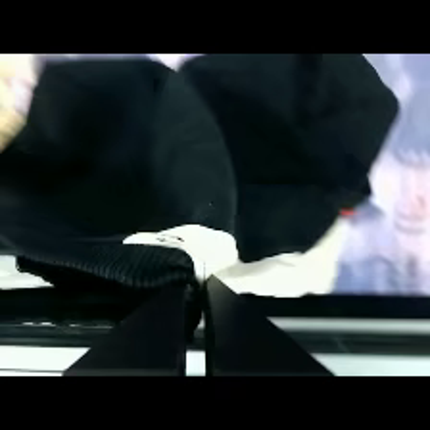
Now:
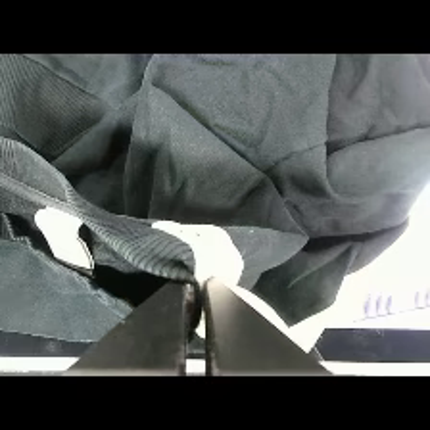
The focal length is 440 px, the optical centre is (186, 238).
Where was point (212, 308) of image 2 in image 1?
moved
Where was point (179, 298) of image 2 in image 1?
on the gripper
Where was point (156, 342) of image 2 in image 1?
on the gripper
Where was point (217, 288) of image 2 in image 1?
moved
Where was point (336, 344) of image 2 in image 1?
[315, 305]
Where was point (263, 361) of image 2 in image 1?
on the gripper
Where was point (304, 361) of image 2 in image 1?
on the gripper
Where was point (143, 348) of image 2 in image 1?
on the gripper
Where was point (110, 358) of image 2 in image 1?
on the gripper
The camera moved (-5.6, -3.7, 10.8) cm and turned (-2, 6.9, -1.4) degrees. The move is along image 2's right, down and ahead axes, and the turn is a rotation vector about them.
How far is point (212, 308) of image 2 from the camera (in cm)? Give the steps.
In image 1: it moved, so can't triangulate
Depth by eye ≈ 12.8 cm
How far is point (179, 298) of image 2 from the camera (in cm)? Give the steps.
In image 1: it moves with the camera, so can't triangulate
Depth by eye ≈ 13.5 cm
